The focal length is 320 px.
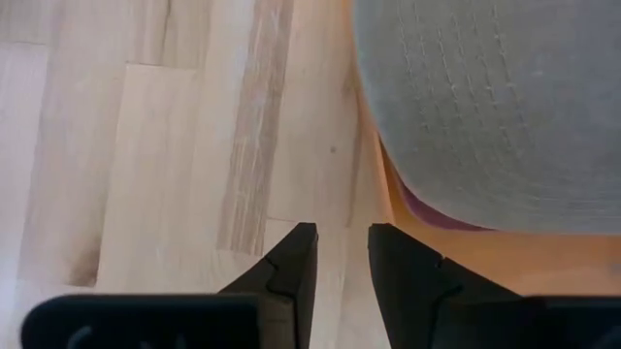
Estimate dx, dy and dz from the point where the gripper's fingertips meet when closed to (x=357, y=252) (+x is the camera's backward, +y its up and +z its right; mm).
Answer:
(-65, -23, 14)

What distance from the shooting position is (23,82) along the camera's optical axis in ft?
0.61

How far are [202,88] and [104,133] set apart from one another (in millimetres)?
64

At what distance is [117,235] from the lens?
0.18 metres

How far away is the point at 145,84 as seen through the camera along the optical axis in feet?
0.60

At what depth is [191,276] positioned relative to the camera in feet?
0.58

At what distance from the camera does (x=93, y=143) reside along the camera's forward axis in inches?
7.20

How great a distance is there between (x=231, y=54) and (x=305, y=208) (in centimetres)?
9.8

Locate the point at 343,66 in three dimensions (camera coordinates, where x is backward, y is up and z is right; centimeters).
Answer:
(-17.8, 6.3, 1.7)

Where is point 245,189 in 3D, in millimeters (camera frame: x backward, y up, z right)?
(-177, -7, -38)

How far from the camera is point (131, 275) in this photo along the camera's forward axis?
0.18 m

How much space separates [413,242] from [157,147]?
155mm

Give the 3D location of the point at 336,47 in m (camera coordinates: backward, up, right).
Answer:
(-0.178, 0.074, 0.014)

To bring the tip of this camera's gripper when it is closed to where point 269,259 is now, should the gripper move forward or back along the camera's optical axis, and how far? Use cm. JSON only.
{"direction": "back", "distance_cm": 3.5}

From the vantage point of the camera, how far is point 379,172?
0.575ft

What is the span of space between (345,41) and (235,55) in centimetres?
6.4

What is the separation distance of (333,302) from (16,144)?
0.682ft

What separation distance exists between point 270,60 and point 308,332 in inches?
5.78

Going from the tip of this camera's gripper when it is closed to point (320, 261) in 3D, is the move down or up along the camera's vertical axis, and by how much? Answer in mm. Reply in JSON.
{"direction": "down", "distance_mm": 28}

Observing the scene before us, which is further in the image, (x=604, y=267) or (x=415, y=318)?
(x=604, y=267)

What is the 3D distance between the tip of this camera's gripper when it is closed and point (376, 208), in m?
0.07

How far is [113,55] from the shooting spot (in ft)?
0.60

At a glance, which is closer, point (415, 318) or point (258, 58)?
point (415, 318)

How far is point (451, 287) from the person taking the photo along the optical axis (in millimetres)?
62
